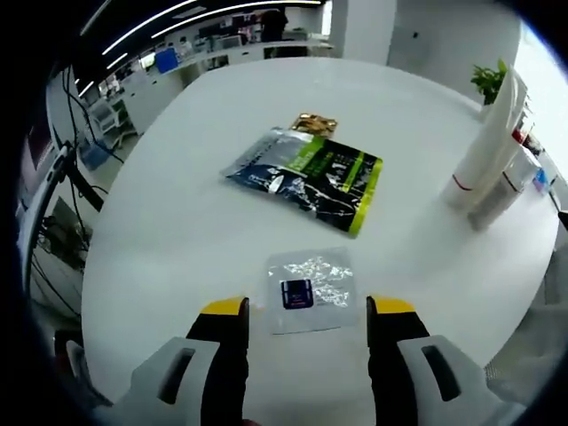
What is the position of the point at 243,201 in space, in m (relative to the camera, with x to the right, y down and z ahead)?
(-0.058, -0.017, 0.179)

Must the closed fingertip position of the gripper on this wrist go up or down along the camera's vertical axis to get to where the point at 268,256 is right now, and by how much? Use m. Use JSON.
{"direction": "up", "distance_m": 0.020}

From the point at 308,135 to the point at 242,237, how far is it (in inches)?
6.44

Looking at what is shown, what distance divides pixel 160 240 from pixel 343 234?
184mm

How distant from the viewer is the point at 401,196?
18.5cm

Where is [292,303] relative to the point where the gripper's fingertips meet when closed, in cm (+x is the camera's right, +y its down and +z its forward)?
(-0.5, 1.2, 0.5)

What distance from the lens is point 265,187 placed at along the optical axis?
0.185 metres

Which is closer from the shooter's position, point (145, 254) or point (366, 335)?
point (366, 335)

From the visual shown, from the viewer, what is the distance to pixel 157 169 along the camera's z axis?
0.704 feet

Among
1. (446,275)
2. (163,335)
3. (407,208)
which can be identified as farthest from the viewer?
(407,208)

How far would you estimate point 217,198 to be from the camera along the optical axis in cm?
18.2

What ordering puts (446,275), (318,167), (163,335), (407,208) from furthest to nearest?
(318,167), (407,208), (446,275), (163,335)

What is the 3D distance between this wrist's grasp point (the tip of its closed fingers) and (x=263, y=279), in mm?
32

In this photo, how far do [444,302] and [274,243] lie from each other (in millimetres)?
166

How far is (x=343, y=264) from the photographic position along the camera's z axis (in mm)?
146

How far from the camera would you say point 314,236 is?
160mm

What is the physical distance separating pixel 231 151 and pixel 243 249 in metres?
0.143

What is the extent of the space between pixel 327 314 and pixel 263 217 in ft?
0.329

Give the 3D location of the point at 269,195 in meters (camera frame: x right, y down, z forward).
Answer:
(-0.032, -0.023, 0.184)

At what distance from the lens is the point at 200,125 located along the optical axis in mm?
274

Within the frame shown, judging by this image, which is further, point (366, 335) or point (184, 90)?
point (184, 90)

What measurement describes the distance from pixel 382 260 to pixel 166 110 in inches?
23.64

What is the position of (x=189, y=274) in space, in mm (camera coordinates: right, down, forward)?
(-98, 49, 137)

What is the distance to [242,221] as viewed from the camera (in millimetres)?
167

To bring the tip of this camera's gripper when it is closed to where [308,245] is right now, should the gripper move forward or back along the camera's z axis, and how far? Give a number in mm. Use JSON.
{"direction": "forward", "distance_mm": 31}

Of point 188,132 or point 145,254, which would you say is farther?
point 188,132

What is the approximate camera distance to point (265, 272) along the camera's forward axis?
0.467 ft
